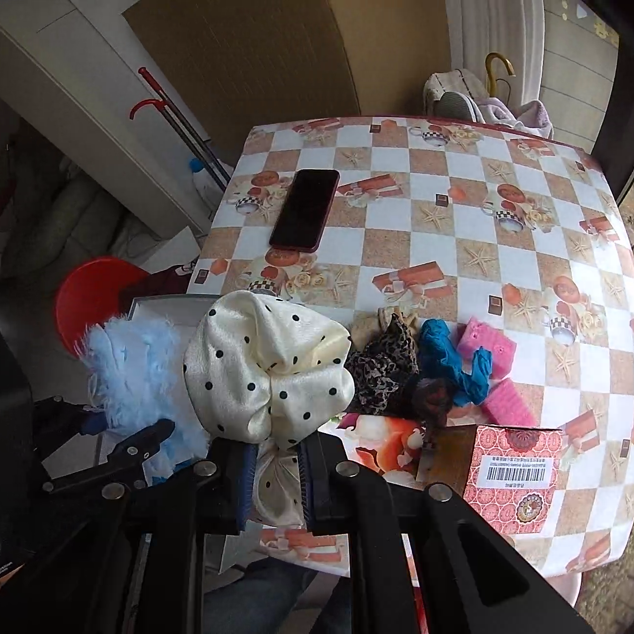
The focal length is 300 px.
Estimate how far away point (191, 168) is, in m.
1.103
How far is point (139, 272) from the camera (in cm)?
79.6
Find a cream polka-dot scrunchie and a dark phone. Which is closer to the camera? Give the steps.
Cream polka-dot scrunchie: at (264, 360), depth ≈ 9.4 cm
Dark phone: at (299, 225), depth ≈ 42.2 cm
Compare the depths: 9.4 < 42.2
Closer: cream polka-dot scrunchie
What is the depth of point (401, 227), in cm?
37.7
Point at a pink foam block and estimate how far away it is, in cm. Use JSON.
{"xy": [478, 335], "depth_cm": 27.7}
